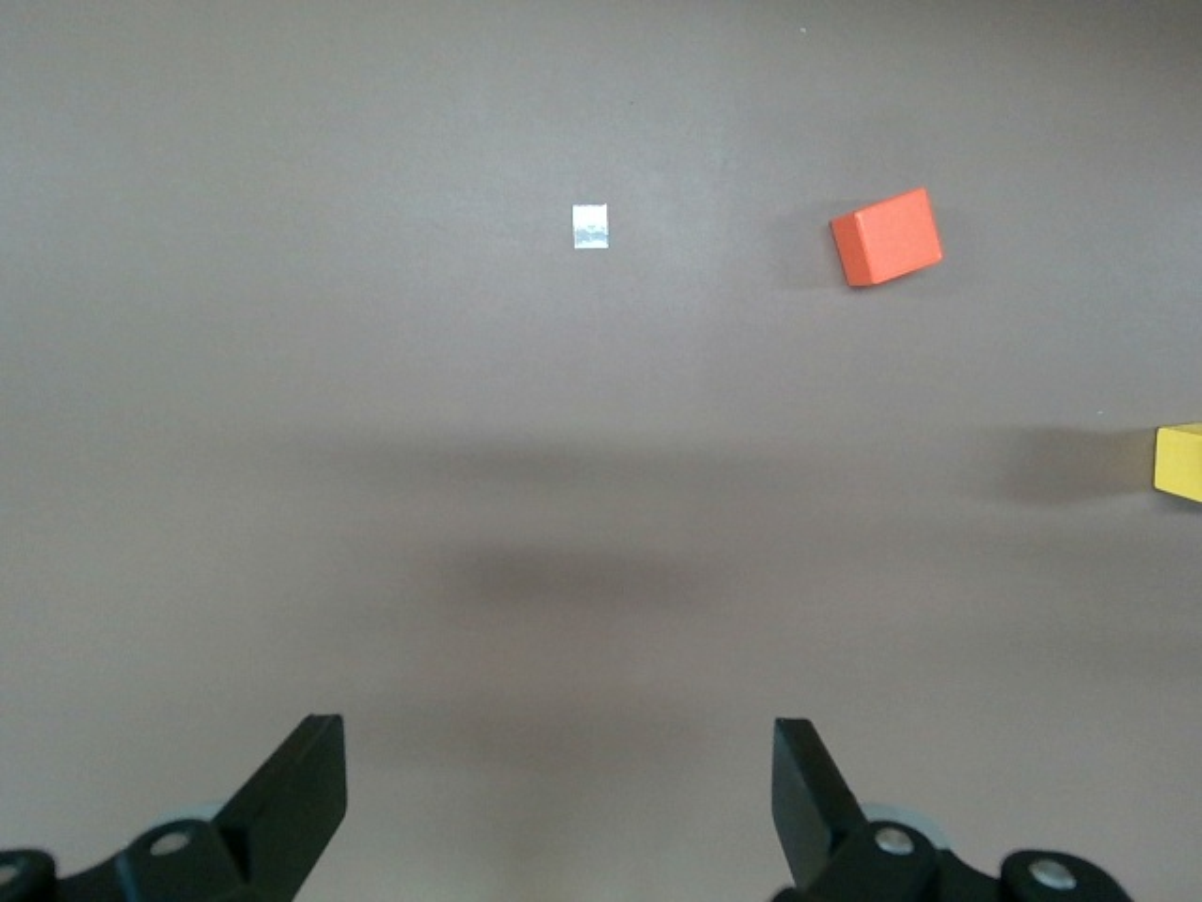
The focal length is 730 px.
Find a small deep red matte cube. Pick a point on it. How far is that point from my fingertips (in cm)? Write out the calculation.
Where the fingertips would meet: pixel (561, 734), depth ≈ 16.4 cm
Small deep red matte cube: pixel (887, 239), depth ≈ 47.6 cm
Forward = object depth − fingertip depth = 47.6 − 16.4 = 31.2 cm
Right of the fingertips ≈ 19.5 cm
Down from the fingertips ≈ -20.6 cm
Total distance = √(forward² + right² + down²) = √(31.2² + 19.5² + (-20.6)²) = 42.2 cm
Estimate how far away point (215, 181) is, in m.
0.50
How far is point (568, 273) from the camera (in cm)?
52.1
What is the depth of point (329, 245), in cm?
51.1
